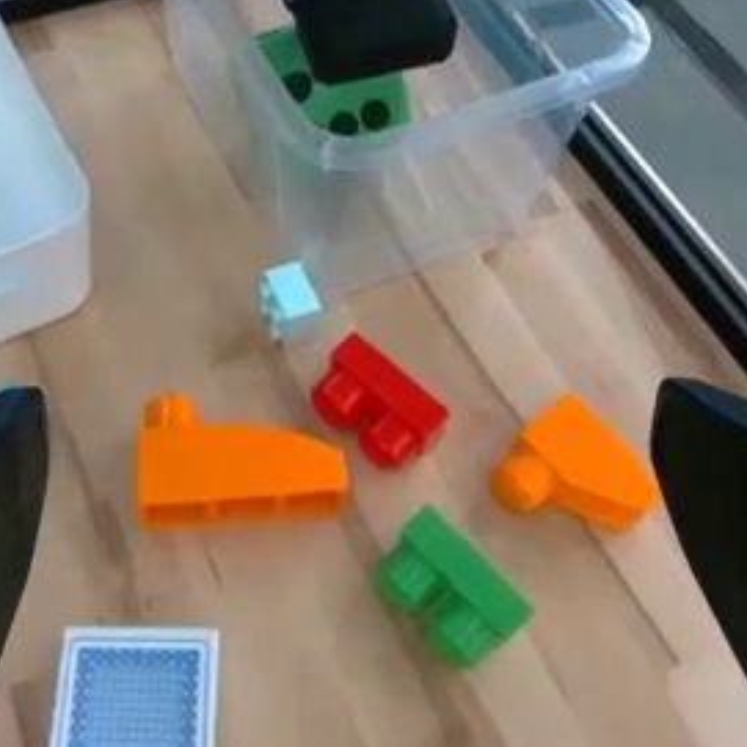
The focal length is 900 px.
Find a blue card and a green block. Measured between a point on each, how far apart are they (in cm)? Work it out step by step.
Blue card: at (136, 709), depth: about 36.3 cm
Green block: at (442, 580), depth: about 39.1 cm
Gap in the image plane: about 13.6 cm
Depth gap = 39.1 - 36.3 = 2.8 cm
Distance = sqrt(gap in the image plane^2 + depth gap^2) = sqrt(13.6^2 + 2.8^2) = 13.9 cm
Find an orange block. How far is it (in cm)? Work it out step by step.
Position in the image: (571, 464)
Opposite edges: (523, 432), (619, 528)
Size in the image = sqrt((619 - 523)^2 + (528 - 432)^2) = 136 px
Physical size: about 6.3 cm
Depth = focal length * physical size / size in the image = 900 * 6.3 / 136 = 41.7 cm
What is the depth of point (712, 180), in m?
1.74
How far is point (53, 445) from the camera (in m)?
0.44
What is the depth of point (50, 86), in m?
0.58
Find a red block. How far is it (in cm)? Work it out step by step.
Position in the image: (367, 398)
Opposite edges: (331, 365), (424, 447)
Size in the image = sqrt((424 - 331)^2 + (447 - 365)^2) = 124 px
Physical size: about 6.0 cm
Depth = focal length * physical size / size in the image = 900 * 6.0 / 124 = 43.5 cm
